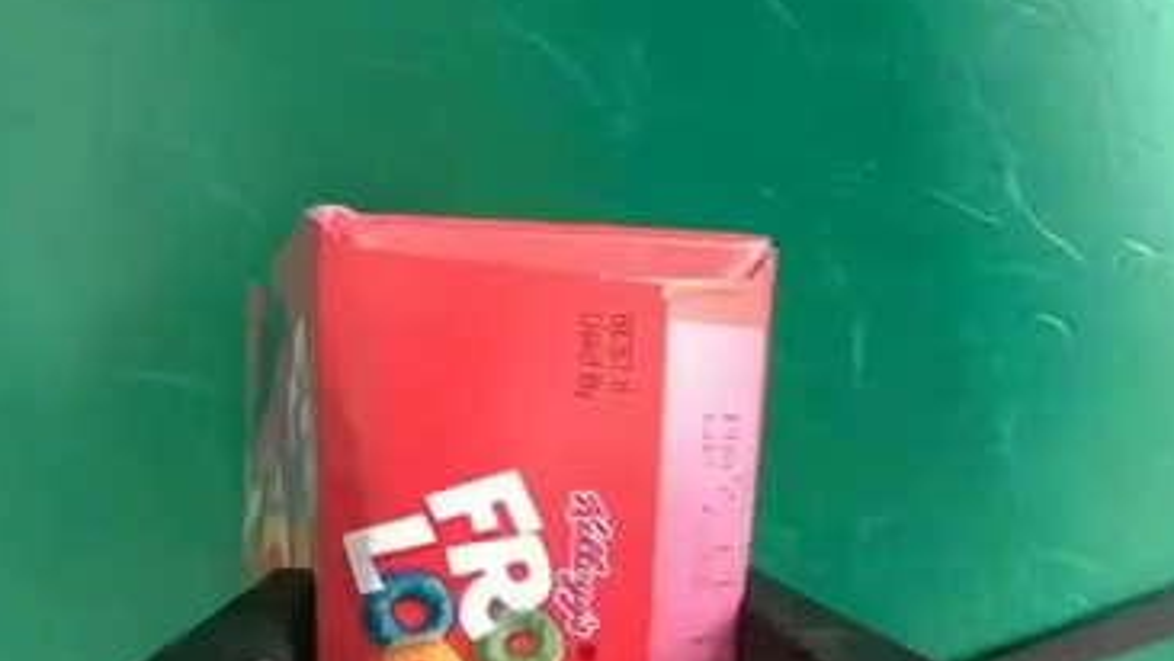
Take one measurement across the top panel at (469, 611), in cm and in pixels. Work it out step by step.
Real span ≈ 3.8 cm
Edge pixels: (315, 611), (739, 611)
Span in the image = 739 - 315 = 424 px
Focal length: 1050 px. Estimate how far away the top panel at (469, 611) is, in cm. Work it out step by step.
Distance = focal length * real span / span in the image = 1050 * 3.8 / 424 = 9.4 cm
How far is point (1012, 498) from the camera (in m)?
0.23
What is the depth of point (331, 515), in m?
0.09
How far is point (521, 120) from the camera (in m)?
0.21
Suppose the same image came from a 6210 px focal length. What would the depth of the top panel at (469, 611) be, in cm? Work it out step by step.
Distance = focal length * real span / span in the image = 6210 * 3.8 / 424 = 55.7 cm
